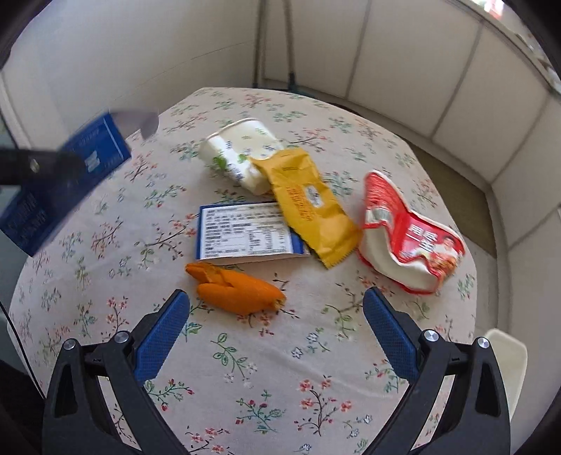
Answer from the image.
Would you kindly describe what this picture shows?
Two dark gripper fingers reach over a floral-patterned surface where several colorful items lie, including a crumpled orange one, a yellow one, a red and white one and a pale rectangular one, with a blurry blue item at the left.
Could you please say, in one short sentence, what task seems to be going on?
The gripper seems to be picking up small items from a surface.
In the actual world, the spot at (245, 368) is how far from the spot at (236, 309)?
2.1 in
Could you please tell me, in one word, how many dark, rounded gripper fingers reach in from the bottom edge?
Two
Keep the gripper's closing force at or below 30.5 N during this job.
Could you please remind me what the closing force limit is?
30.5 N
